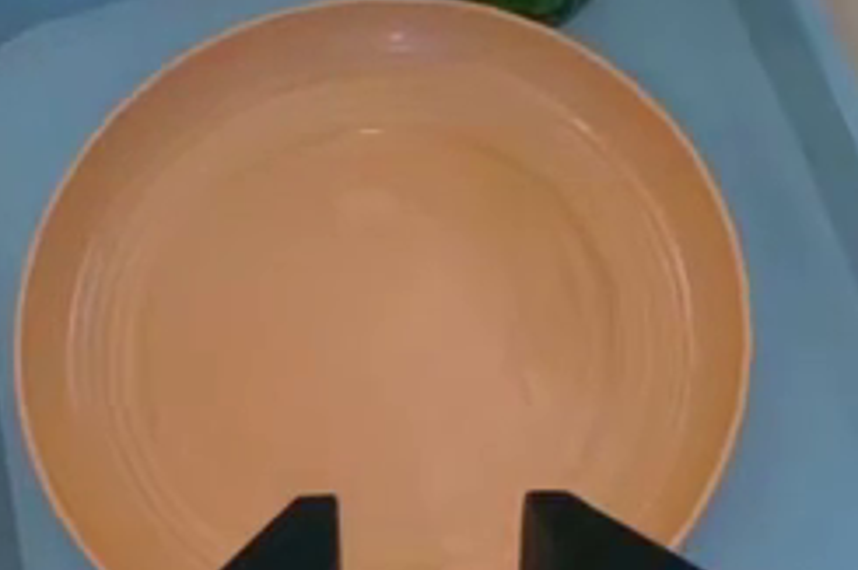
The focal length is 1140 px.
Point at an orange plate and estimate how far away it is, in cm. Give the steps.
Location: (386, 295)
Edges: (47, 215), (727, 458)
Size in the image = sqrt((727 - 47)^2 + (458 - 215)^2) = 722 px
Physical size: about 24.7 cm
Distance = focal length * physical size / size in the image = 1140 * 24.7 / 722 = 39.0 cm
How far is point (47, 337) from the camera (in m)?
0.40
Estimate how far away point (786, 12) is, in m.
0.42
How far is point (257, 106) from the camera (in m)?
0.43
